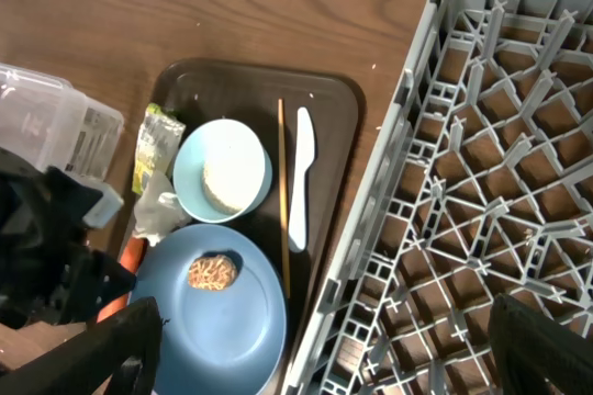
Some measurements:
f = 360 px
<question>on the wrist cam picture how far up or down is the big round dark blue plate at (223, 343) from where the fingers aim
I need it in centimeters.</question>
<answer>26.5 cm down</answer>
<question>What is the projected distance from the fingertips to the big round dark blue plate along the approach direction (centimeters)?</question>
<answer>23.8 cm</answer>
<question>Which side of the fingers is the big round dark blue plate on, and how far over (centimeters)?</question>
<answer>12.6 cm left</answer>
